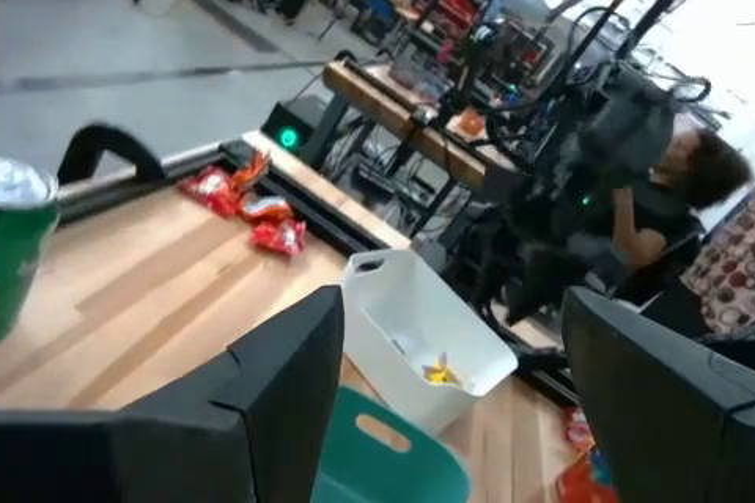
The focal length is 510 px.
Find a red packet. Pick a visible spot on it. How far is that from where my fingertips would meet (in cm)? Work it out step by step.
Where the fingertips would meet: pixel (459, 313), depth: about 11.0 cm
Red packet: pixel (208, 187), depth: about 62.7 cm
Forward = object depth - fingertip depth = 62.7 - 11.0 = 51.7 cm
Right of the fingertips: about -26.1 cm
Down from the fingertips: about -6.4 cm
Distance = sqrt(forward^2 + right^2 + down^2) = sqrt(51.7^2 + (-26.1)^2 + (-6.4)^2) = 58.3 cm
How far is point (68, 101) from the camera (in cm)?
224.4
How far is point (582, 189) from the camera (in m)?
0.47
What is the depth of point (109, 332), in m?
0.40
